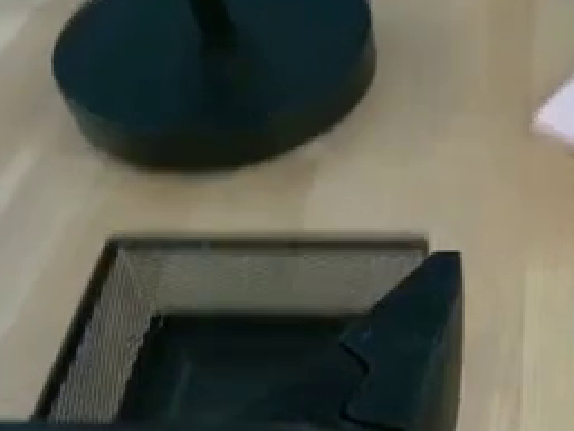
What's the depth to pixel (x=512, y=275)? 10.4 inches
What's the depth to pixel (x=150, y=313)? 10.6 inches
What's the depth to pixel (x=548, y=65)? 13.3 inches
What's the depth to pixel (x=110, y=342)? 9.6 inches
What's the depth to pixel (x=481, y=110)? 12.8 inches
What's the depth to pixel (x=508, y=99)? 12.8 inches
